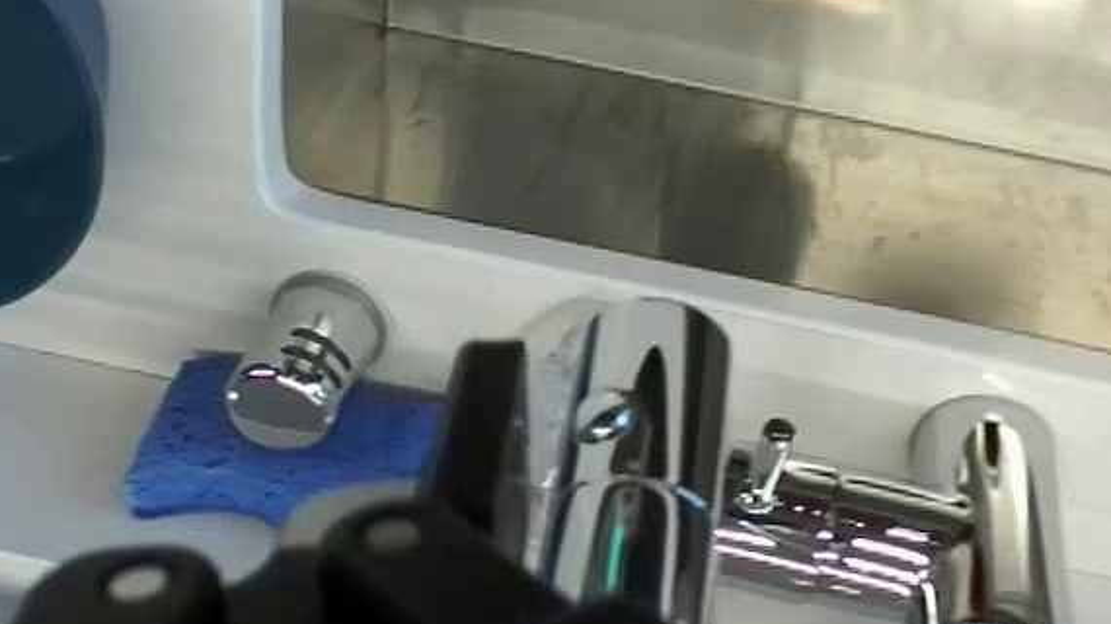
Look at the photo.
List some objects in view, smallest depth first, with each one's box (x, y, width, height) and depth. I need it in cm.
1. chrome knob: [731, 417, 64, 98], 43.9 cm
2. blue sponge: [125, 355, 316, 173], 50.9 cm
3. chrome knob: [226, 271, 164, 177], 51.8 cm

